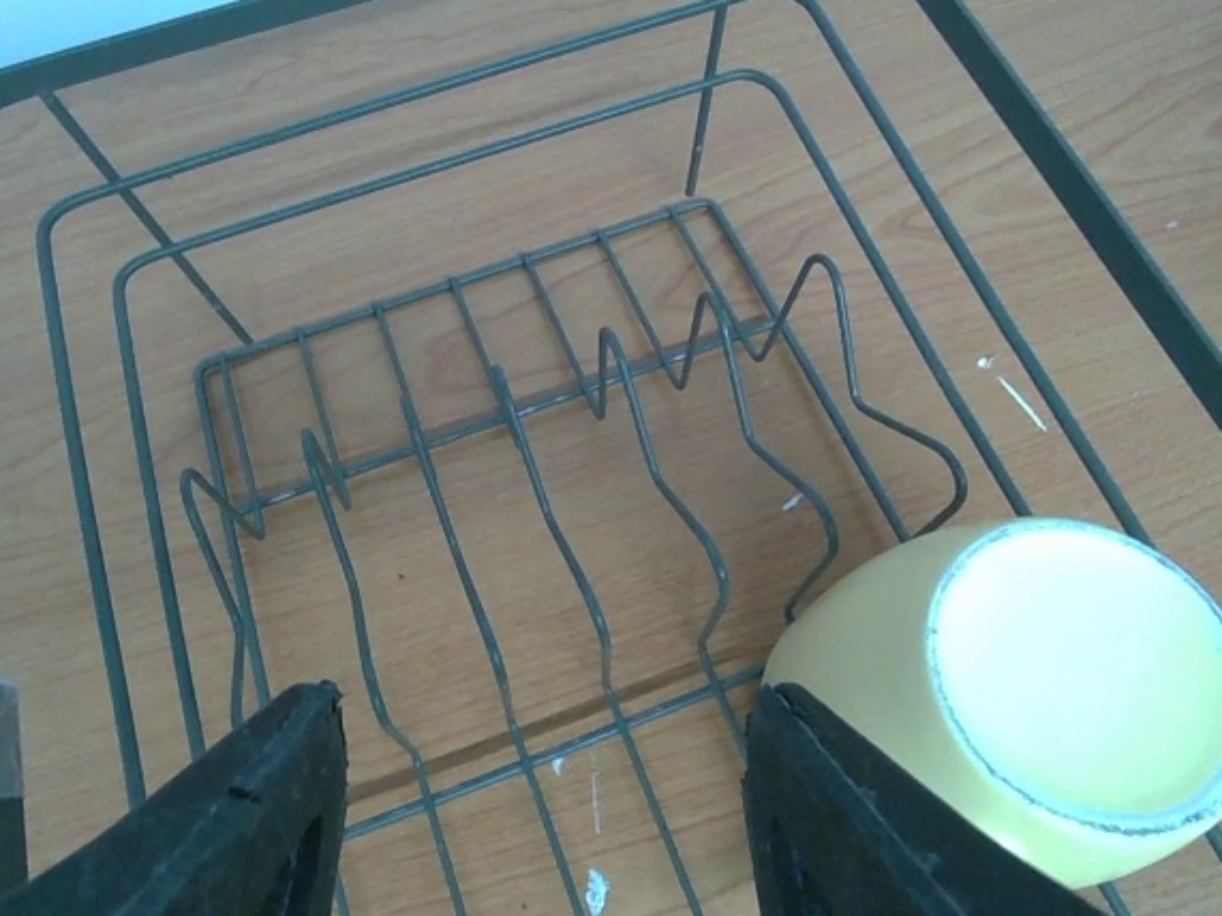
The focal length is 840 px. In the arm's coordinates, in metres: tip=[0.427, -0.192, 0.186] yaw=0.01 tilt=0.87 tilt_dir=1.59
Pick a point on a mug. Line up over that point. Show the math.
Mug: at (1034, 662)
Spot straight below the gripper: (557, 787)
Offset right in the picture ≈ 0.086 m
Offset up in the picture ≈ 0.016 m
Picture right, in the arm's axes = (cos(yaw), sin(yaw)) = (cos(0.01), sin(0.01)) = (1.000, 0.010)
Picture up, in the arm's axes = (-sin(yaw), cos(yaw)) = (-0.010, 1.000)
Move = offset right × picture right + offset up × picture up = 0.086 × (1.000, 0.010) + 0.016 × (-0.010, 1.000) = (0.086, 0.017) m
Goal = tip + move = (0.427, -0.192) + (0.086, 0.017) = (0.513, -0.175) m
Length of the move = √(0.086² + 0.017²) = 0.088 m
Already lined up (within 0.02 m)? 0.088 ≥ 0.02, so no
